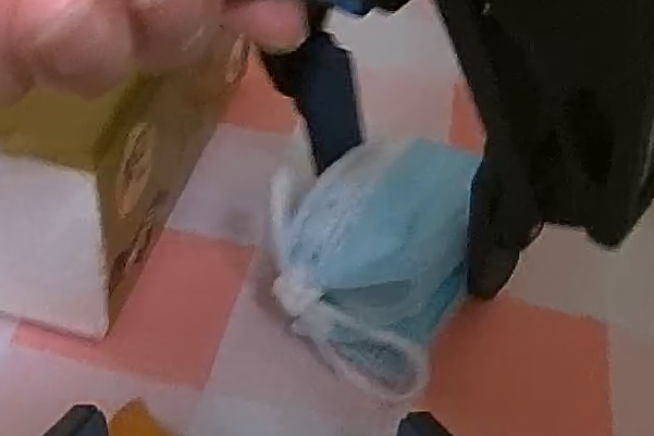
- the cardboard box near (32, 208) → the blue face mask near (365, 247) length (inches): 3
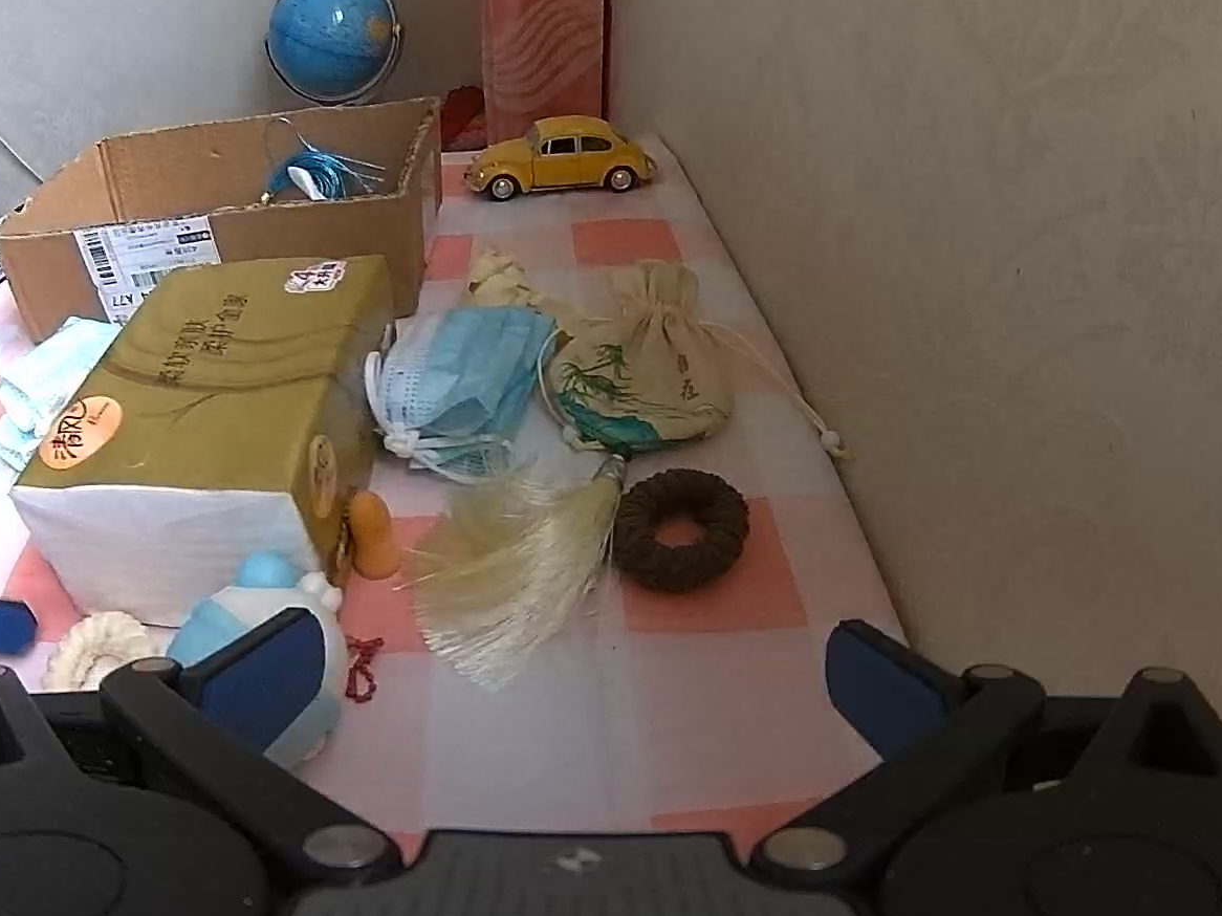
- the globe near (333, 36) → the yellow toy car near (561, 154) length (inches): 29
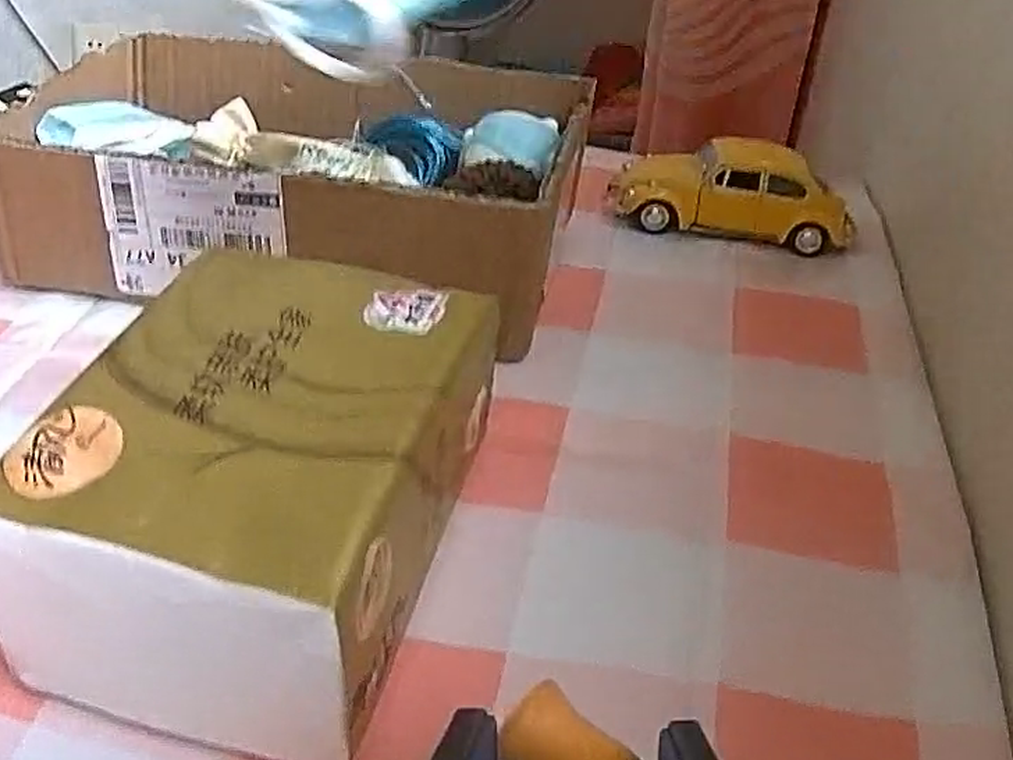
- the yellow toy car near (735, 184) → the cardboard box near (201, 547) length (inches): 14
